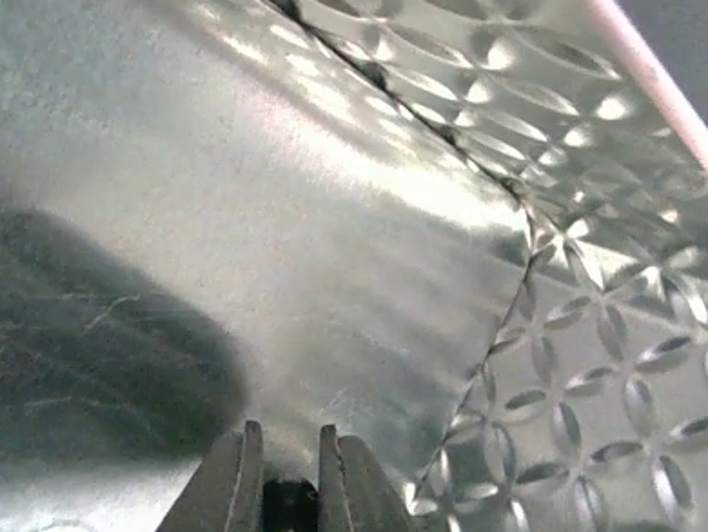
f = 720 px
Estimate how far from the lens the surface at (207, 264) is.
It's about 9.4 centimeters away.

depth of the surface at (255, 305)
Roughly 10.1 centimeters.

Now find how far the surface at (91, 124) is from the surface at (603, 48).
I get 5.4 centimeters.

How far does the camera sit from the surface at (418, 443)?
Around 13.2 centimeters.

Seen from the camera, which is farther off, the surface at (605, 247) or the surface at (603, 48)?
the surface at (605, 247)

For my depth test, please say which of the surface at (91, 124) and the surface at (619, 429) is the farther object.
That would be the surface at (619, 429).

I need the actual distance from the surface at (207, 264) to the surface at (619, 429), not the on-screen one.
It comes to 6.2 centimeters.

